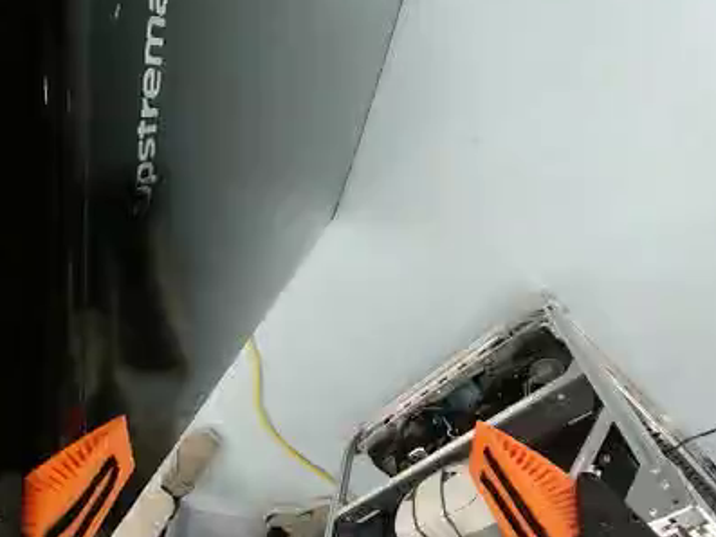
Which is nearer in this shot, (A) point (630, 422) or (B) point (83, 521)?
(B) point (83, 521)

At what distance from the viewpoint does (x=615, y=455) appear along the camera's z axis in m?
0.495

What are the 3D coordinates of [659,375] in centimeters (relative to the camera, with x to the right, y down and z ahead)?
(61.8, 22.7, 95.2)

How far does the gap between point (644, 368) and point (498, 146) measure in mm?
554

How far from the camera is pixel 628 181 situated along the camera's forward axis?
0.840m

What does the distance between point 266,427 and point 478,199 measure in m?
0.766

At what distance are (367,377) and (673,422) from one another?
0.664 meters

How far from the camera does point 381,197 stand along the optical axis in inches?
34.74

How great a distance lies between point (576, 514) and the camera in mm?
123

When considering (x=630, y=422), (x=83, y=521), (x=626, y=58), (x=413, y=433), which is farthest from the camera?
(x=413, y=433)

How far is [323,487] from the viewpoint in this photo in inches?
45.64

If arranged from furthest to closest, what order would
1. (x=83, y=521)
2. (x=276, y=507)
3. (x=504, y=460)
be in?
(x=276, y=507) → (x=504, y=460) → (x=83, y=521)

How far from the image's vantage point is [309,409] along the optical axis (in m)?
1.071

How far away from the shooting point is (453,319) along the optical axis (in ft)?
3.126

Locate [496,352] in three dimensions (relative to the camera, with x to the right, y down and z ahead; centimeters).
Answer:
(26.6, 16.6, 86.3)

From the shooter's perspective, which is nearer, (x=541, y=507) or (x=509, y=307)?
(x=541, y=507)

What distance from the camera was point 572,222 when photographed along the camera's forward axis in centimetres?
86.8

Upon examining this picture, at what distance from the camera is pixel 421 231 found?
0.899 m

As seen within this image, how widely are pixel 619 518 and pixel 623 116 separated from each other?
2.724 ft

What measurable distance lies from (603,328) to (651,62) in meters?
0.465

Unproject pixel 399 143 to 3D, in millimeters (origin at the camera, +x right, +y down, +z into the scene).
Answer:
(71, -222, 849)

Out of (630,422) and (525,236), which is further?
(525,236)

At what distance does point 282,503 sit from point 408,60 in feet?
3.846
